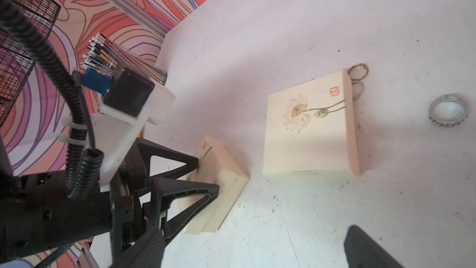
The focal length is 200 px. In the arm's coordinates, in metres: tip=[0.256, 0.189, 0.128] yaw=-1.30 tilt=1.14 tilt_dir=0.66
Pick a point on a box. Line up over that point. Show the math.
Box: at (309, 134)
Going straight down, the gripper lands at: (342, 244)
Gap right in the image ≈ 0.000 m
Gap up in the image ≈ 0.085 m
Image right, in the arm's axes = (cos(yaw), sin(yaw)) = (cos(-1.30), sin(-1.30)) = (0.267, -0.964)
Image up, in the arm's axes = (-sin(yaw), cos(yaw)) = (0.964, 0.267)
Move = gap right * image right + gap up * image up = 0.000 * (0.267, -0.964) + 0.085 * (0.964, 0.267) = (0.082, 0.023) m
New position = tip + move = (0.256, 0.189) + (0.082, 0.023) = (0.338, 0.212) m
Length of the move = sqrt(0.082^2 + 0.023^2) = 0.085 m
Lined up before moving (within 0.02 m)? 0.085 >= 0.02, so no
